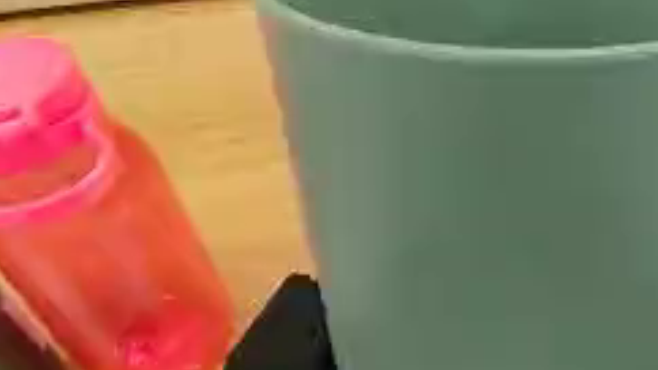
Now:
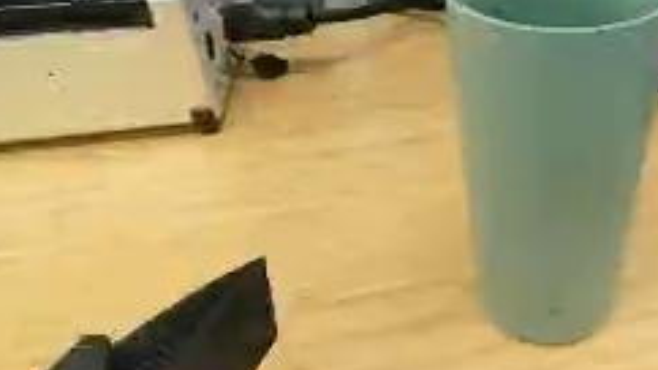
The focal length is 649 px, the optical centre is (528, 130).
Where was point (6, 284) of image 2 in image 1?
[155, 89]
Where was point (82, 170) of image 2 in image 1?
[184, 19]
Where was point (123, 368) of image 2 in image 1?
moved
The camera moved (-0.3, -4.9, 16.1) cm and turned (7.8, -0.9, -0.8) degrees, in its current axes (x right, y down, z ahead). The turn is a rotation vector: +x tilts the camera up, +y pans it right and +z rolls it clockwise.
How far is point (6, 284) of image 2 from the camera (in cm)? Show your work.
Same point in image 1: (155, 89)
Lens distortion: small
Without the rotation = (155, 89) rotated by (-7.8, 0.9, 0.8) degrees = (168, 172)
Parallax in x = 168 - 6 = 162 px
Pixels from centre = 168 - 528 = -360 px
Depth = (focal length * move right - pixels from centre * move ahead) / parallax = (649 * (-0.3) - (-360) * 16.1) / 162 = (-194.7 - (-5796)) / 162 = 5601.3 / 162 = 34.6 cm
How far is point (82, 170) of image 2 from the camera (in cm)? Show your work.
Same point in image 1: (184, 19)
Lens distortion: small
Without the rotation = (184, 19) rotated by (-7.8, 0.9, 0.8) degrees = (203, 104)
Parallax in x = 203 - 82 = 121 px
Pixels from centre = 203 - 528 = -325 px
Depth = (focal length * move right - pixels from centre * move ahead) / parallax = (649 * (-0.3) - (-325) * 16.1) / 121 = (-194.7 - (-5232.5)) / 121 = 5037.8 / 121 = 41.6 cm
